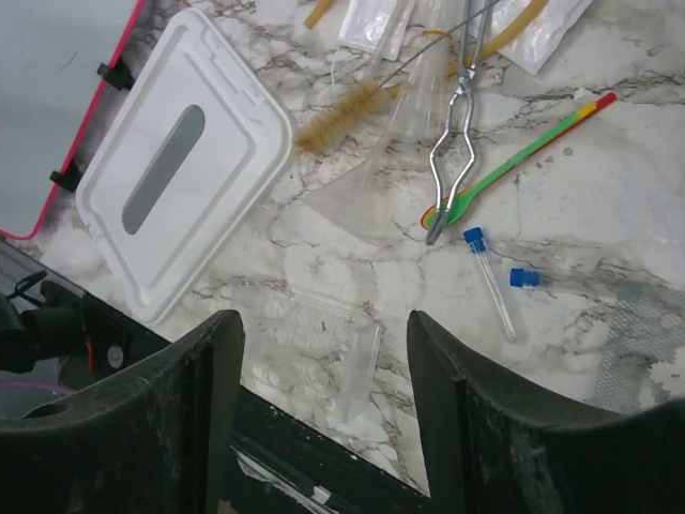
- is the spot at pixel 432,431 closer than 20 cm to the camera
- yes
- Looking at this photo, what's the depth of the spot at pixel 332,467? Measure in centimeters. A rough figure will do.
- about 40 cm
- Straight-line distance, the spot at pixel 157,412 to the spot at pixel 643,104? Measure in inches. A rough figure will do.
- about 12 in
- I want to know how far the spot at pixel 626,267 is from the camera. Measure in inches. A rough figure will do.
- about 11 in
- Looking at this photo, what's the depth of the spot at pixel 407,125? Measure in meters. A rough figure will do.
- about 0.36 m
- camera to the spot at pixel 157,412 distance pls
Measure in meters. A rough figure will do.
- about 0.08 m
